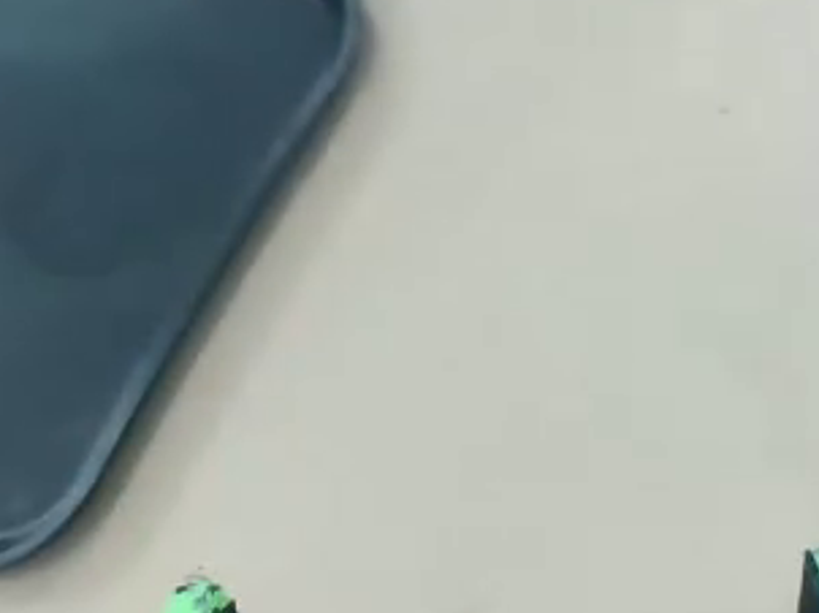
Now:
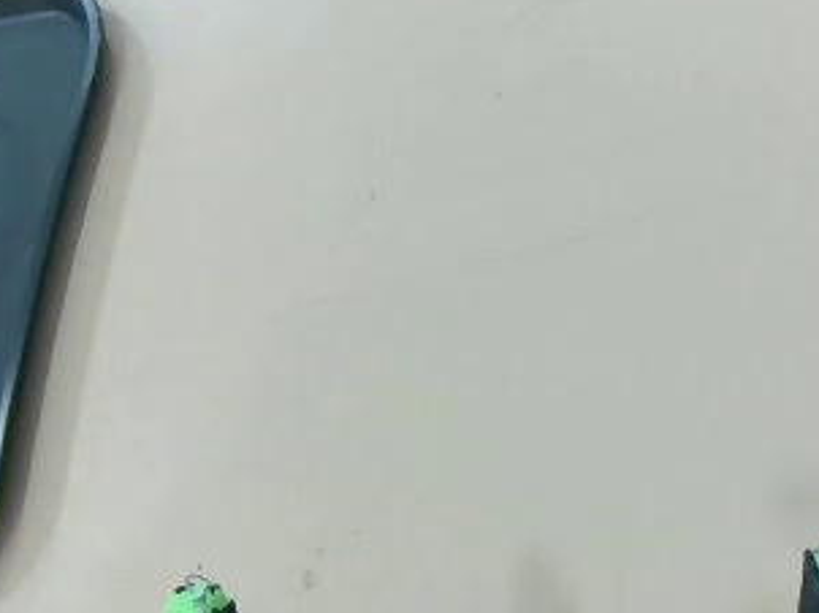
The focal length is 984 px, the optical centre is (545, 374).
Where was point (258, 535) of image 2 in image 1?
out of view
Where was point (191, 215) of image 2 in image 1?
[409, 271]
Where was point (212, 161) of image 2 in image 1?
[450, 221]
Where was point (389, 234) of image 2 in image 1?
[635, 378]
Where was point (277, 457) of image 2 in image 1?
[443, 571]
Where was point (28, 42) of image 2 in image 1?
[260, 1]
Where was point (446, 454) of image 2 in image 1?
out of view
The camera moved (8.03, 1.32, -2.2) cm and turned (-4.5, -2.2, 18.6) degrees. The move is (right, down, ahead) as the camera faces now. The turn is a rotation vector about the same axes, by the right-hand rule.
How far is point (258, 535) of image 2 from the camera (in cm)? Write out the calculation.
Match in image 1: out of view, so can't triangulate
Estimated depth ≈ 29.4 cm
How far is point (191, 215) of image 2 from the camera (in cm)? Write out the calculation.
Match in image 1: (409, 271)
Lens distortion: too large to triangulate
Estimated depth ≈ 32.4 cm
